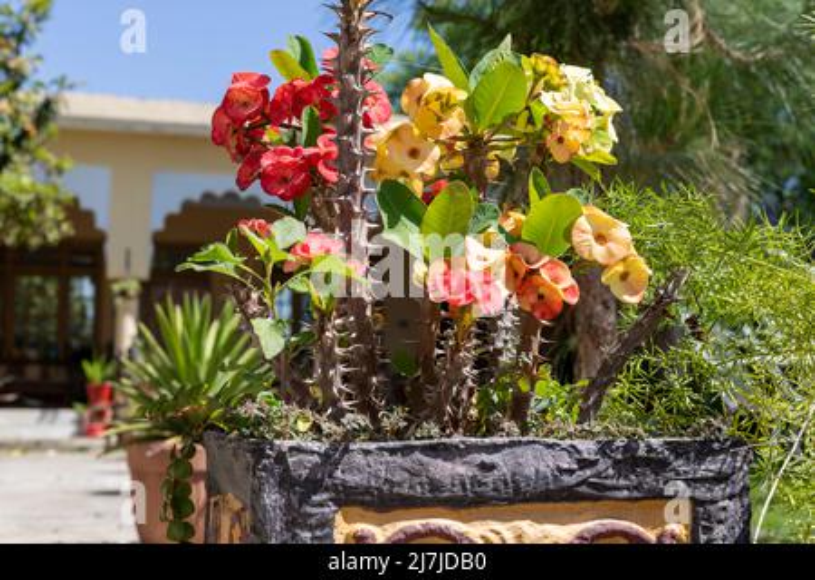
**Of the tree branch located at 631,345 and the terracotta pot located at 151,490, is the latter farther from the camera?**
Yes.

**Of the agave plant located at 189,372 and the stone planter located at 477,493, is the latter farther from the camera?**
No.

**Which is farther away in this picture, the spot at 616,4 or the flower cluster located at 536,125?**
The spot at 616,4.

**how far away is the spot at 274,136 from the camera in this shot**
165.7 centimeters.

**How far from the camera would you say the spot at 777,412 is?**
161.3 centimeters.

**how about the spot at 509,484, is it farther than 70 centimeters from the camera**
Yes.

